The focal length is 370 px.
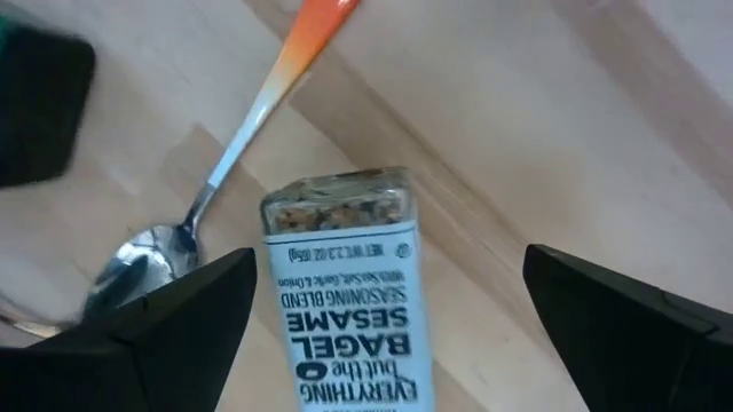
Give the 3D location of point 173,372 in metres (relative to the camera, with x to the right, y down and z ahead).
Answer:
(-0.035, 0.031, 0.067)

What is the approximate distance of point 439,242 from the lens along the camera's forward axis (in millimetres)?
138

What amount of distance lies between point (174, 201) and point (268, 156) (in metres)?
0.044

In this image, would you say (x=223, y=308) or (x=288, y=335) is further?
(x=288, y=335)

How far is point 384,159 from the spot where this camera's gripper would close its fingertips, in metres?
0.043

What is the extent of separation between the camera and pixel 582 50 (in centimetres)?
11.9

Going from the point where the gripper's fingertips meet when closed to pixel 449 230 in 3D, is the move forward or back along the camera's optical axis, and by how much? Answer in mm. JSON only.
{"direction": "forward", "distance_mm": 28}

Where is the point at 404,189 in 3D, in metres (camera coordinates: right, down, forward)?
(0.010, -0.004, 0.097)

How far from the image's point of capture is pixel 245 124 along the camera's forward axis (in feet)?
0.448

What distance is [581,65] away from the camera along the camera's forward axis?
12.0 centimetres

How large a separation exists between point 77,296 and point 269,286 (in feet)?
0.298

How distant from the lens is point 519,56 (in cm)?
12.1

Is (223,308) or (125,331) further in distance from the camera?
(223,308)

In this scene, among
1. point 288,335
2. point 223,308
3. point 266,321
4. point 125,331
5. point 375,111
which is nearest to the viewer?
point 125,331

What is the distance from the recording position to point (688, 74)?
0.116 meters

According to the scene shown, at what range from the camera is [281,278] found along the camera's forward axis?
102 mm

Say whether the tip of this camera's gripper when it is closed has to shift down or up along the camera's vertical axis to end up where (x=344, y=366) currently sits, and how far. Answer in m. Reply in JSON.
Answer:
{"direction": "down", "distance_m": 0.028}

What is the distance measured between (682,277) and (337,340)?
12.3cm

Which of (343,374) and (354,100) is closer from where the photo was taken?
(343,374)

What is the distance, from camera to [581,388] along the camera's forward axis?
3.35 inches

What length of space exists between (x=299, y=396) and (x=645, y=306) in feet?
0.297

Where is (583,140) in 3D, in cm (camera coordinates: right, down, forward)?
(7.4, -2.1, 12.4)

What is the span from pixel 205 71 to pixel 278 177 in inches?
1.84

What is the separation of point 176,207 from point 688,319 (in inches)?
6.19

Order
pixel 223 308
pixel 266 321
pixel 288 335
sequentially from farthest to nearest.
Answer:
1. pixel 266 321
2. pixel 288 335
3. pixel 223 308

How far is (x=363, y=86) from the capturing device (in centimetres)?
13.0

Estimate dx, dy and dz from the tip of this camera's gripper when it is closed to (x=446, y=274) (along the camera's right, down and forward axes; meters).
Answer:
(0.020, 0.008, 0.032)
